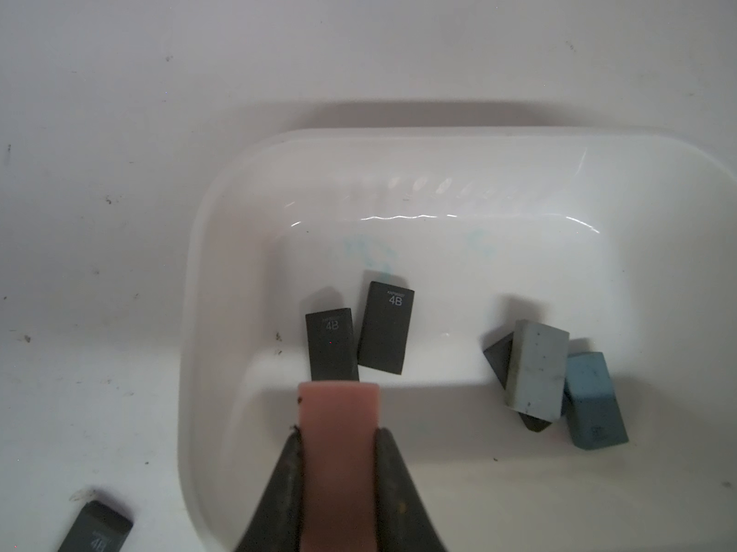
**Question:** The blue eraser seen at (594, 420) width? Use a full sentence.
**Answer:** A gripper closing on the blue eraser seen at (594, 420) needs an opening of about 3 cm.

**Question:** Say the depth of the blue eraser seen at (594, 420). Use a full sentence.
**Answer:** The camera's distance to the blue eraser seen at (594, 420) comes out to 17 cm.

